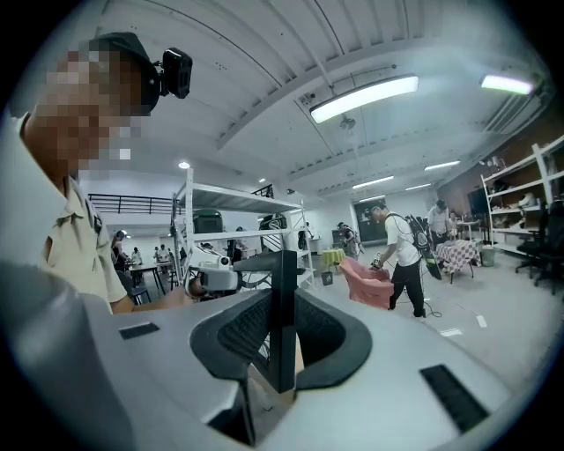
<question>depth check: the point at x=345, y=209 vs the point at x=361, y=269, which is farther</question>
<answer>point at x=345, y=209</answer>
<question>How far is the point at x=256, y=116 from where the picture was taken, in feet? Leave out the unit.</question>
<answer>4.2</answer>
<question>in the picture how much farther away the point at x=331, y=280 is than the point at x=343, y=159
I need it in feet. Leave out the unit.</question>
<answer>1.5</answer>
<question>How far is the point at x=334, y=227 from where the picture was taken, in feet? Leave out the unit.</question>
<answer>18.7</answer>
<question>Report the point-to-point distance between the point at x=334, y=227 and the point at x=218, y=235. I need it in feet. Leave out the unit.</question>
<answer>17.8</answer>
